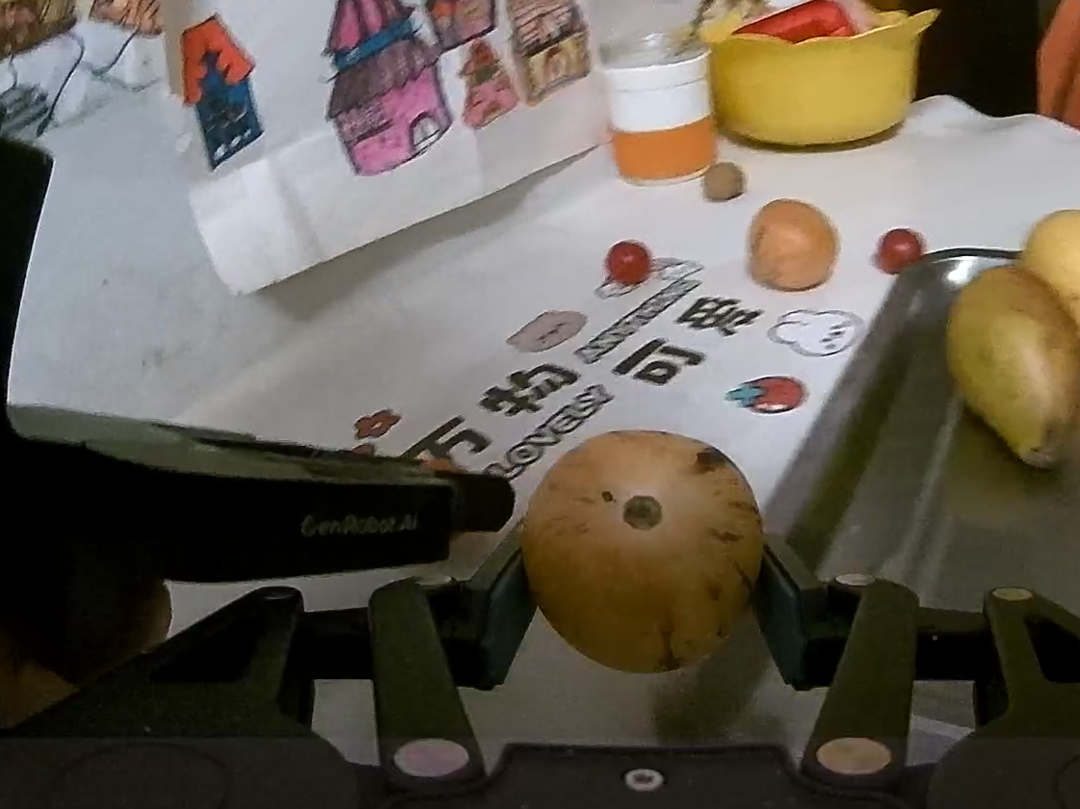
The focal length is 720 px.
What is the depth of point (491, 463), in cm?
27.8
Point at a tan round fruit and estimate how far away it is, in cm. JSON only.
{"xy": [644, 532], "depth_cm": 11.7}
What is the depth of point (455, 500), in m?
0.16
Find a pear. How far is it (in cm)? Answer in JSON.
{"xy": [1013, 341], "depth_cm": 21.8}
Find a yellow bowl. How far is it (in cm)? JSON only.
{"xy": [809, 92], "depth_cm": 49.9}
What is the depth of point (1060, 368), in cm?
21.1
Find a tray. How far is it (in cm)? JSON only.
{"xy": [889, 462], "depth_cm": 24.0}
